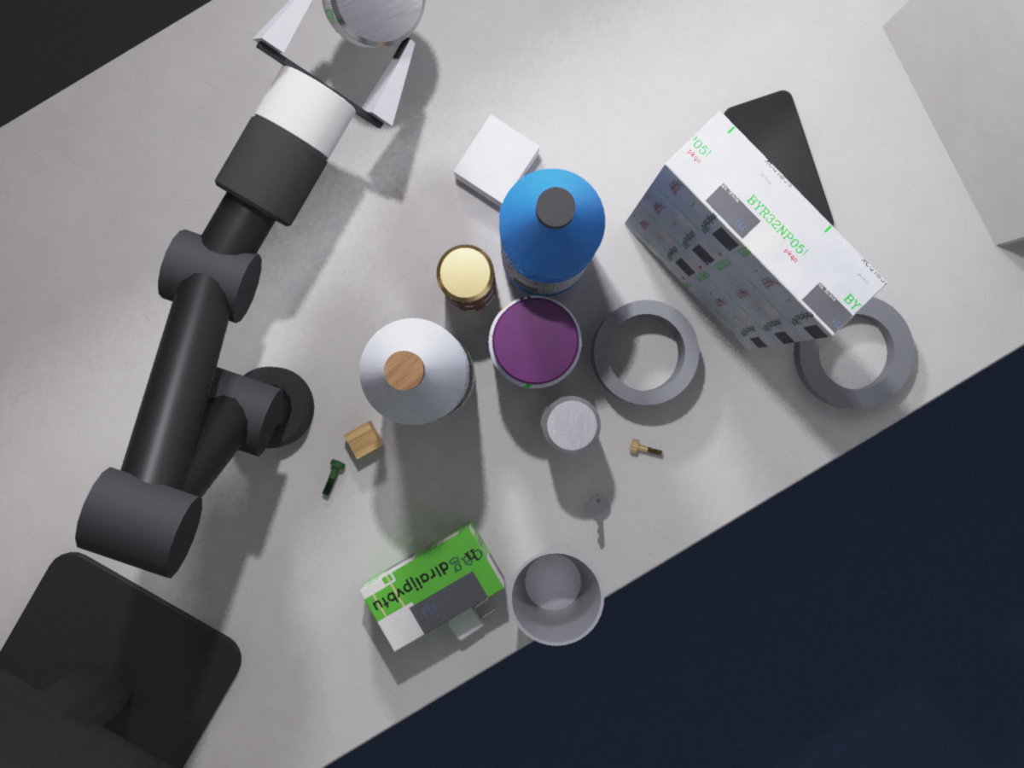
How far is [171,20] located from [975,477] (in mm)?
1579

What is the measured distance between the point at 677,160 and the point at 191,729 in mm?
751

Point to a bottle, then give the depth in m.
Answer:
(416, 372), 0.871 m

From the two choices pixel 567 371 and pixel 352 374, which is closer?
pixel 567 371

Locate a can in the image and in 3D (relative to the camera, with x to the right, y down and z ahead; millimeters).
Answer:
[570, 424], at (53, 37, 1048)

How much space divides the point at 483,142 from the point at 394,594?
1.487 ft

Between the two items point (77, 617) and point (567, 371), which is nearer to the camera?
point (567, 371)

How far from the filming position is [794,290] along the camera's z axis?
0.867 meters

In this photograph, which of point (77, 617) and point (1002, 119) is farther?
point (77, 617)

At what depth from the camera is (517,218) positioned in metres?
0.921

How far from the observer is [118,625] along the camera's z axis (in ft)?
3.842

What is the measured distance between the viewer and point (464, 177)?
1.147 m

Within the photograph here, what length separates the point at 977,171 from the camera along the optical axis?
44.88 inches

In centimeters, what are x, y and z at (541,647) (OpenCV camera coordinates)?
(5.3, 47.3, 207.4)

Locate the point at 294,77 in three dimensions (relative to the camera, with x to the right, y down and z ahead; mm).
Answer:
(-181, -255, 959)

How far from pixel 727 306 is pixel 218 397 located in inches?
18.69

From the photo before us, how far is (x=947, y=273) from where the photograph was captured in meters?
1.182

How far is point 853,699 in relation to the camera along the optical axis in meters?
2.073

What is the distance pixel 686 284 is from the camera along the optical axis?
1170 millimetres
